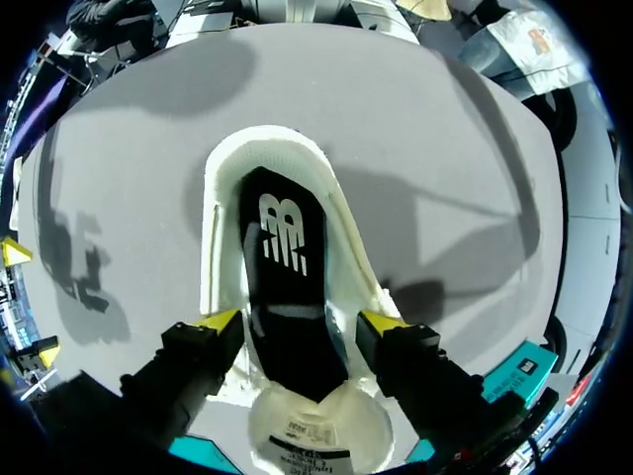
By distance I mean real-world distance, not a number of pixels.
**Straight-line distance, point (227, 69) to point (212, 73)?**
1.9 cm

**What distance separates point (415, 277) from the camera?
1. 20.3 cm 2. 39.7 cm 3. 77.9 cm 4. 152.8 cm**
1.

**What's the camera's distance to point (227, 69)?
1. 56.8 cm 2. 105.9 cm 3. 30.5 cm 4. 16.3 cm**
4.

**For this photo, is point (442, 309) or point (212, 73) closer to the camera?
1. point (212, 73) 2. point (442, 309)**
1.

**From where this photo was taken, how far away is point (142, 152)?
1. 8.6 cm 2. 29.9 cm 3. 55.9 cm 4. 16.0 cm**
4.

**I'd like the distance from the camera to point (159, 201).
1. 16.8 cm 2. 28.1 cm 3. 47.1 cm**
1.

